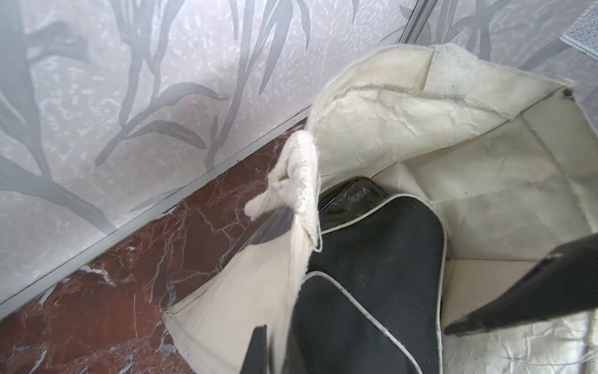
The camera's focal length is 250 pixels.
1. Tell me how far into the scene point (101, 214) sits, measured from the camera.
374mm
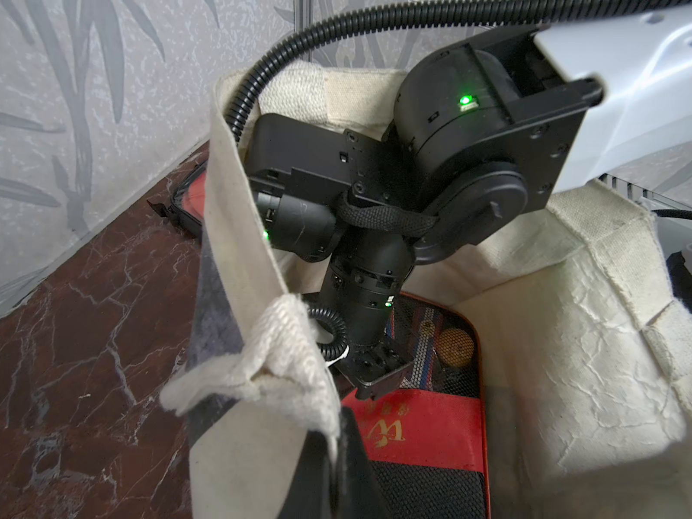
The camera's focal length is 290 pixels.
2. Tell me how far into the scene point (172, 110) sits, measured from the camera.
483mm
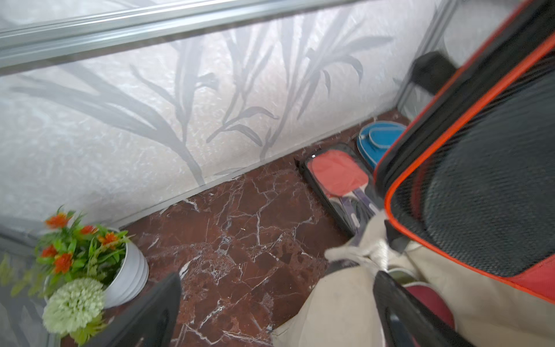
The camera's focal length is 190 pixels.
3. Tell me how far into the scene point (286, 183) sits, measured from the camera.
579mm
